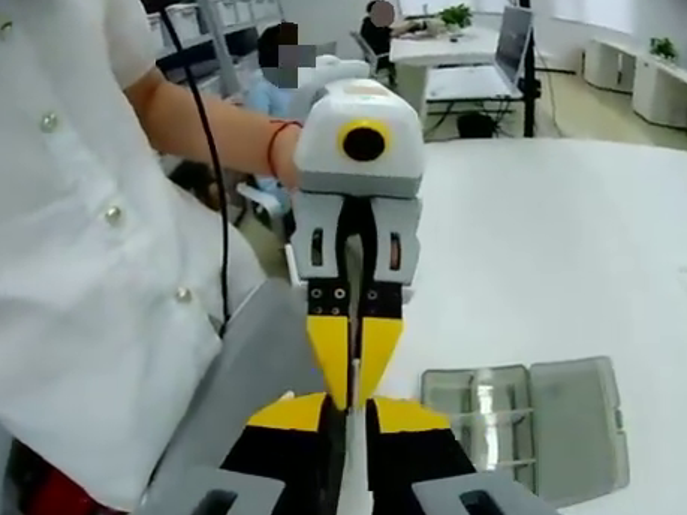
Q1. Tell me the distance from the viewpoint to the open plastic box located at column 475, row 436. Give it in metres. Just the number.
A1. 0.279

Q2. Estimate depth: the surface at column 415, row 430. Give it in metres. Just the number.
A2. 0.082

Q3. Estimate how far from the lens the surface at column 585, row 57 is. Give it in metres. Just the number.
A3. 2.762

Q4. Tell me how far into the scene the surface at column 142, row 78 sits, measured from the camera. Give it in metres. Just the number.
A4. 0.257

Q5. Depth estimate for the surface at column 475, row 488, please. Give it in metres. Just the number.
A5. 0.051

